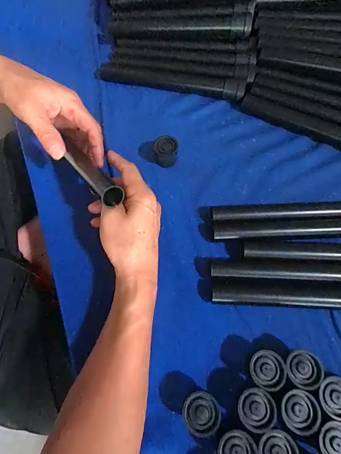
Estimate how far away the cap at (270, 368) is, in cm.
26.8
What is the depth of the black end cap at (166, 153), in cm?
38.1
